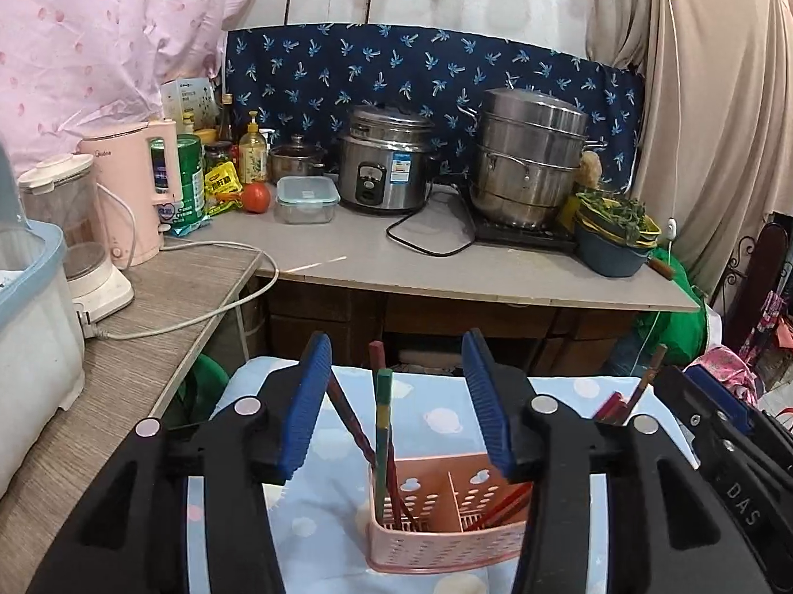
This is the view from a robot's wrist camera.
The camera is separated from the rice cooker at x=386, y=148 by 83.5 cm.
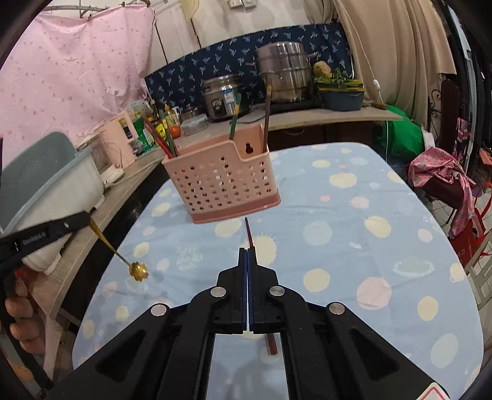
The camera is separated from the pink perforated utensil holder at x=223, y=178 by 32.4 cm.
